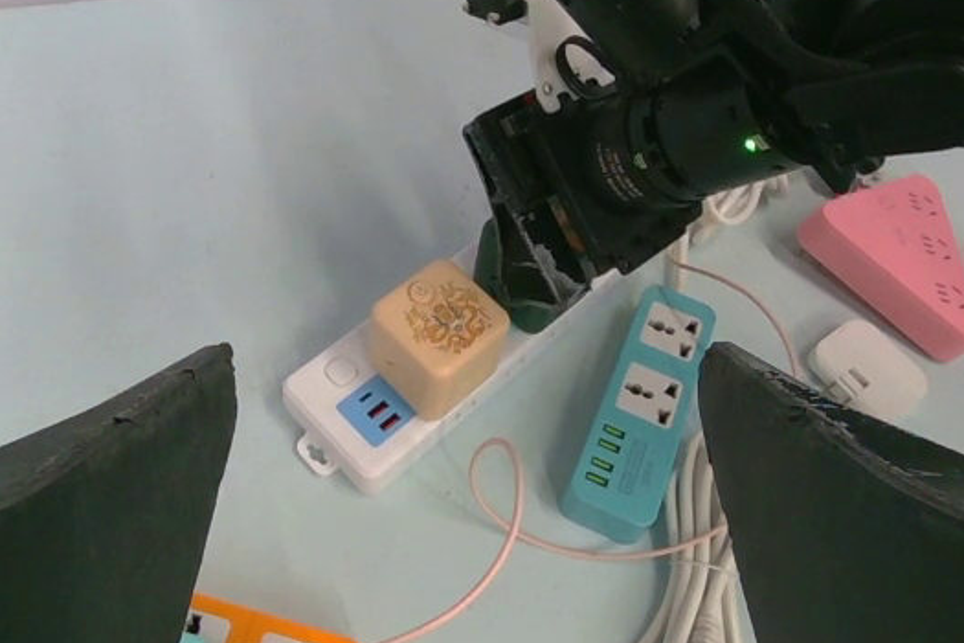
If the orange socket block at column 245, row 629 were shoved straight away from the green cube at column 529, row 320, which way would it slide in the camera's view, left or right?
Left
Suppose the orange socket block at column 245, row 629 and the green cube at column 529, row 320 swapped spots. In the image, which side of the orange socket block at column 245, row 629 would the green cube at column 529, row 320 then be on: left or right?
Left
